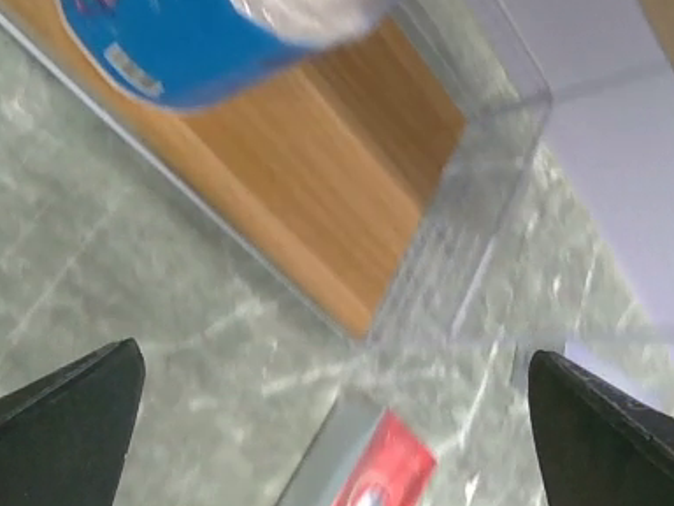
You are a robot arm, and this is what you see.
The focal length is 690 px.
For this image, determine the depth of the spot at <274, 464>. Reply in plain English.

Depth: 37.3 centimetres.

So how far is the spot at <439, 283> from the spot at <220, 118>? Reply in plain English.

Estimated: 20.0 centimetres.

Is the spot at <332, 412> nearer to the point the photo was taken from than the spot at <439, 283>?

Yes

